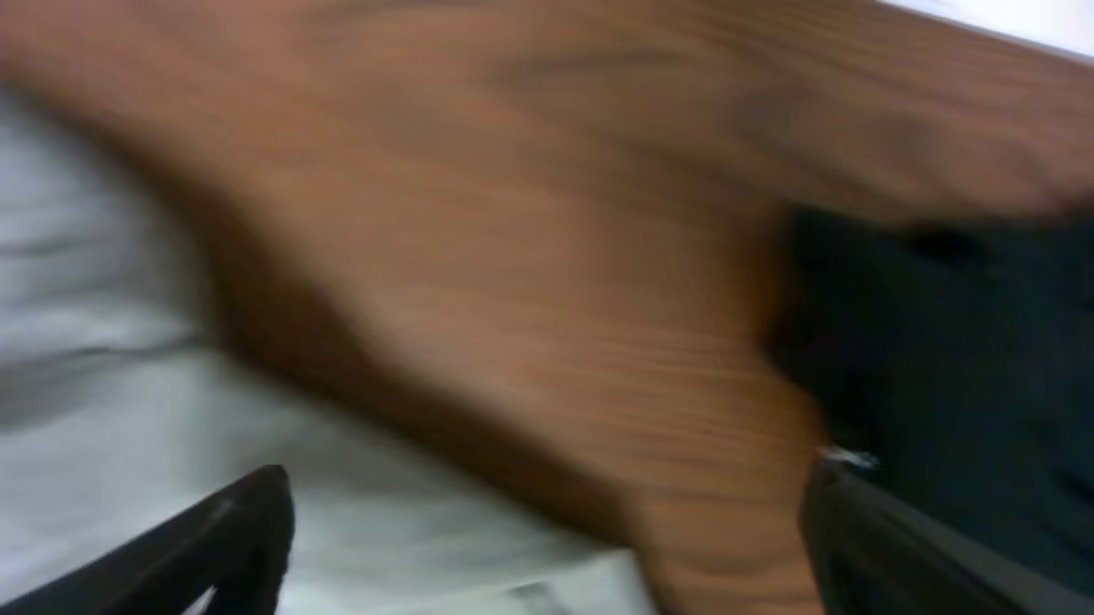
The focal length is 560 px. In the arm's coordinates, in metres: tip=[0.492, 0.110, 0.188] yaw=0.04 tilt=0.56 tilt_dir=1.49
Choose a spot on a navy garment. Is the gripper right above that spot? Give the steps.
Navy garment: pixel (932, 340)
Spot straight below the gripper: (514, 420)
Offset right in the image ≈ 0.236 m
Offset up in the image ≈ 0.045 m
Image right, in the arm's axes = (cos(yaw), sin(yaw)) = (cos(0.04), sin(0.04)) = (0.999, 0.040)
Image up, in the arm's axes = (-sin(yaw), cos(yaw)) = (-0.040, 0.999)
Move = offset right × image right + offset up × image up = 0.236 × (0.999, 0.040) + 0.045 × (-0.040, 0.999) = (0.234, 0.054) m
Goal = tip + move = (0.492, 0.110) + (0.234, 0.054) = (0.726, 0.164) m
Length of the move = √(0.234² + 0.054²) = 0.240 m
Lined up (within 0.02 m)? 0.240 ≥ 0.02, so no
